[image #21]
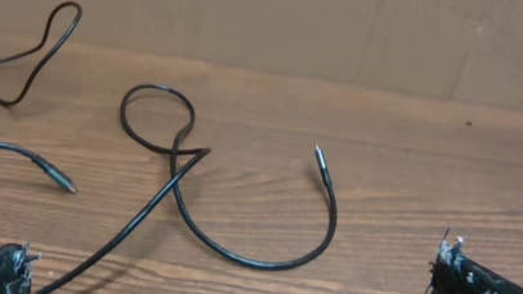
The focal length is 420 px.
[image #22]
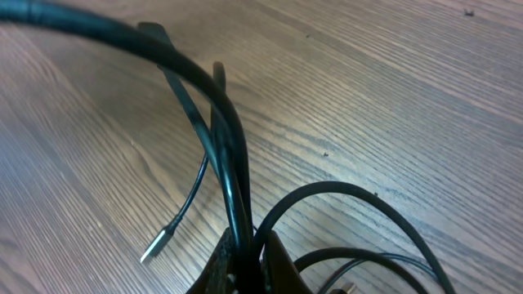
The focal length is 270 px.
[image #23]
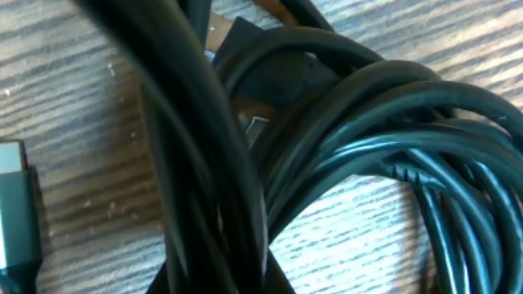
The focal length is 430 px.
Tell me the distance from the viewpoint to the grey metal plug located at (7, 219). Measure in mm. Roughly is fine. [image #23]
99 millimetres
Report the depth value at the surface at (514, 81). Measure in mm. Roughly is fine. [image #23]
112 millimetres
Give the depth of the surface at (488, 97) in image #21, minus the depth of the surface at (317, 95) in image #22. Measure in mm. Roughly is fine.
389 millimetres
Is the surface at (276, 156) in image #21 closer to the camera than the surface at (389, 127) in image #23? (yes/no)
no
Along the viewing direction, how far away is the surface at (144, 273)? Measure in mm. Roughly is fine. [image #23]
112 millimetres
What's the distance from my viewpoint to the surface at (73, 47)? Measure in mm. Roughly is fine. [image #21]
577 millimetres
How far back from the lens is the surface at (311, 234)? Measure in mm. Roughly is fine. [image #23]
116 millimetres
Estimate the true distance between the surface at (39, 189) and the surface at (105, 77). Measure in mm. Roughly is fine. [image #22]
149 millimetres
